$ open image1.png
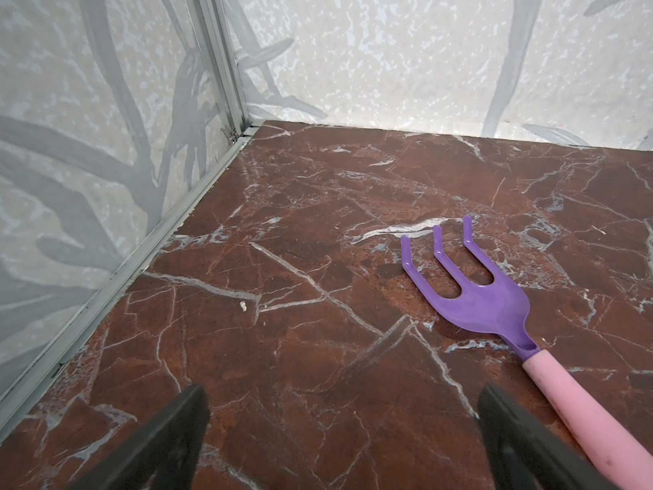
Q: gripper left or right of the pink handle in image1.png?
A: Left.
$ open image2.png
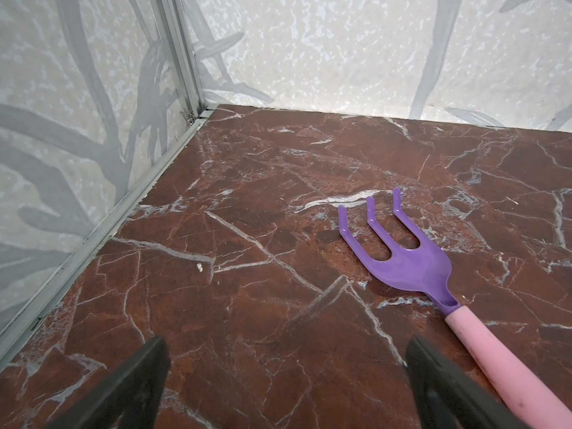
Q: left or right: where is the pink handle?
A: Right.
